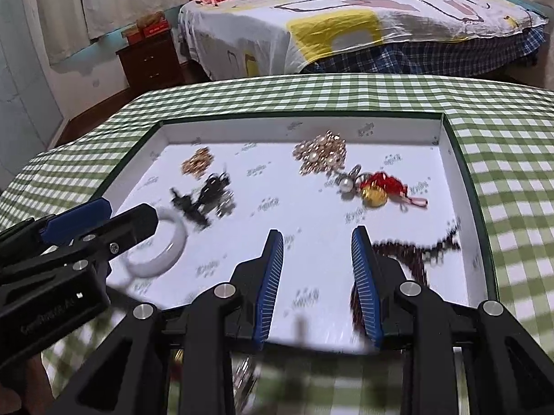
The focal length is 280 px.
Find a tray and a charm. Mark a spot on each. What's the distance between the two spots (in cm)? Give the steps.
Tray: pixel (416, 148), depth ~ 26.4 cm
Charm: pixel (325, 152), depth ~ 26.1 cm
Offset in the image plane ~ 9.0 cm
Depth offset = 26.4 - 26.1 = 0.3 cm
Distance = sqrt(offset in the image plane**2 + depth offset**2) = sqrt(9.0**2 + 0.3**2) = 9.0 cm
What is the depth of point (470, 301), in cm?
13.9
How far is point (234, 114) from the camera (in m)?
0.291
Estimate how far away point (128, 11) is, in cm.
159.9
